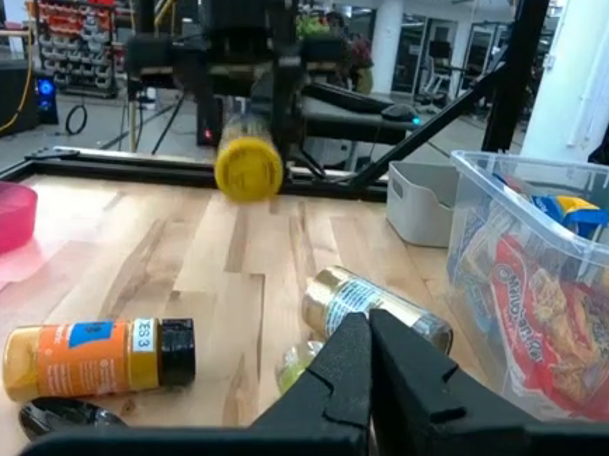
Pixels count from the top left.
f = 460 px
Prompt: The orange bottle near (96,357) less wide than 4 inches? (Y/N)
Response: Y

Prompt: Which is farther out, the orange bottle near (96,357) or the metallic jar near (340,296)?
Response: the metallic jar

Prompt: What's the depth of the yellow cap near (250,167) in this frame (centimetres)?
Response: 31.0 centimetres

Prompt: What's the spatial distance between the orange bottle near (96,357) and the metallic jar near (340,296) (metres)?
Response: 0.176 metres

